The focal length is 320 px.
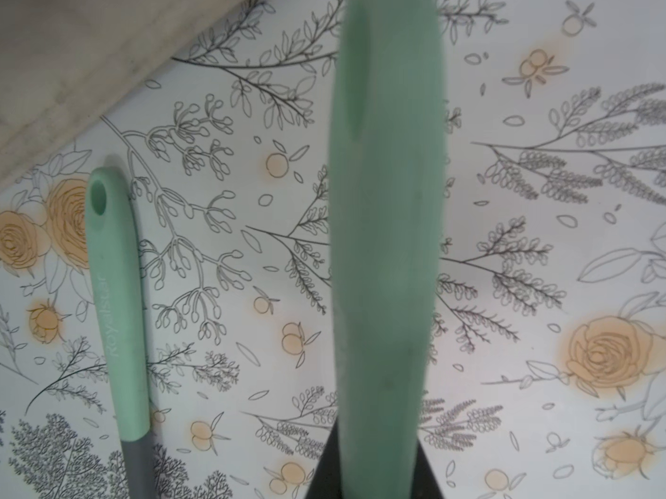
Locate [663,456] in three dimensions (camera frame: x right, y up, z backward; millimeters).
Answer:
(124, -73, -106)

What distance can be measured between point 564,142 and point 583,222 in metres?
0.03

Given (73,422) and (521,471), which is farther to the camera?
(73,422)

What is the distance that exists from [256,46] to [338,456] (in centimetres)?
12.9

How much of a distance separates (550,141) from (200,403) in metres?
0.18

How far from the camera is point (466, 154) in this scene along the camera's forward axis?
0.11m

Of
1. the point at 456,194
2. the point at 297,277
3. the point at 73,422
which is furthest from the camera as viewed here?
the point at 73,422

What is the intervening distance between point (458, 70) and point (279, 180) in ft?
0.25

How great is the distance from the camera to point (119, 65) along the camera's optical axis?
12.6 cm

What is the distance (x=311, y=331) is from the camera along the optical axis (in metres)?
0.14

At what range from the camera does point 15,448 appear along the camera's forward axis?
198mm

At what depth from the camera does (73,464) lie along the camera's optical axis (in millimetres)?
189

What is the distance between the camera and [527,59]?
0.317ft

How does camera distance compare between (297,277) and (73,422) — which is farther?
(73,422)

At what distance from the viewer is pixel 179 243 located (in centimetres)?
14.5

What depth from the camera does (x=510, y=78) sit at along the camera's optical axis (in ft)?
0.32

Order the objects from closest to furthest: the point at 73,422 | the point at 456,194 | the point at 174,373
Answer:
1. the point at 456,194
2. the point at 174,373
3. the point at 73,422

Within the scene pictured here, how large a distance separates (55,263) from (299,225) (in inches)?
4.87

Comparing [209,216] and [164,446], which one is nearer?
[209,216]

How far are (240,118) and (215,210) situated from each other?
0.119 feet

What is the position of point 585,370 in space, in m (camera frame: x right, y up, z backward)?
(0.094, -0.042, -0.109)

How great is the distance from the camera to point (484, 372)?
4.69 inches

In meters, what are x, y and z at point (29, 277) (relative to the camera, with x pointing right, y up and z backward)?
(-0.145, -0.012, -0.171)
